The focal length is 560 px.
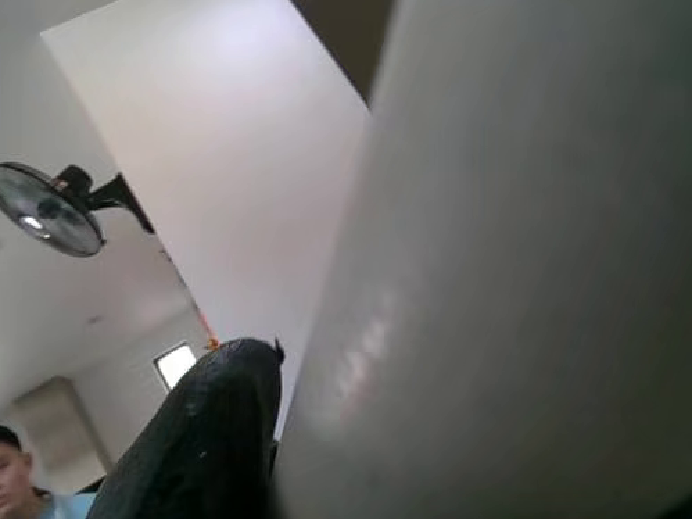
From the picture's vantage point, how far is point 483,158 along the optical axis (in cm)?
4.6

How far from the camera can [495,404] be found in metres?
0.051

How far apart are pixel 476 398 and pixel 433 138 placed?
2.4 cm

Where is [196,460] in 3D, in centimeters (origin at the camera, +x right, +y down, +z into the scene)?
(-1.7, 2.2, 6.1)

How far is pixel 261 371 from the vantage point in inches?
3.05

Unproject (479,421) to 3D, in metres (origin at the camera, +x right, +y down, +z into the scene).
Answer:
(0.012, 0.015, 0.052)

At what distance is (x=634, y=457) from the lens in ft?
0.176

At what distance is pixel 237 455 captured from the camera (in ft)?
0.209

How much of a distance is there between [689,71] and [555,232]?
0.045ft

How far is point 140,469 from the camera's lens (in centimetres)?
6.1

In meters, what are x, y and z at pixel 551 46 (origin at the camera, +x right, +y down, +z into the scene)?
(0.015, -0.015, 0.041)

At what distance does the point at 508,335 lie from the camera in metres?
0.049

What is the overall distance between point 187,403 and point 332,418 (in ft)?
0.069

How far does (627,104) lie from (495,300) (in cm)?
1.8

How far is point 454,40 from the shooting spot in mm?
46

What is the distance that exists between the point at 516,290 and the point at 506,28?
0.020 m

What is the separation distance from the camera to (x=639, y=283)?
0.043m
